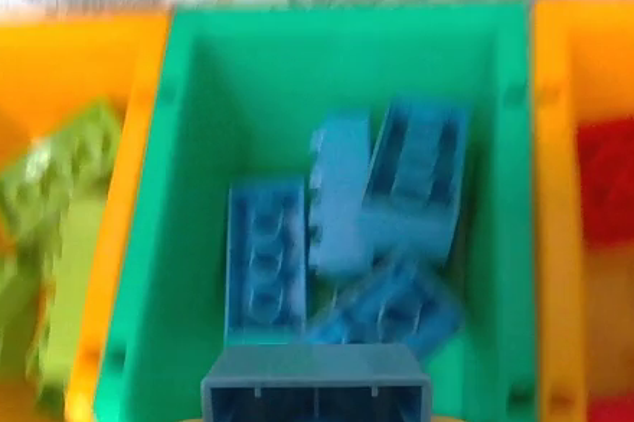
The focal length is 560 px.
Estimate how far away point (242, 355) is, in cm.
8.6
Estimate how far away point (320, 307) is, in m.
0.224
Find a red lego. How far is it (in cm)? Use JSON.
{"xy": [628, 202], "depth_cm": 20.6}
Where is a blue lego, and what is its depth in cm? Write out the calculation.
Position in the image: (411, 205)
Edge pixels: (370, 171), (459, 187)
Apparent size = √((459 − 370)² + (187 − 171)²) = 90 px
Real size ≈ 3.1 cm
Depth = focal length × real size / apparent size = 560 × 3.1 / 90 = 19.3 cm
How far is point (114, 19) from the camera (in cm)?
20.4
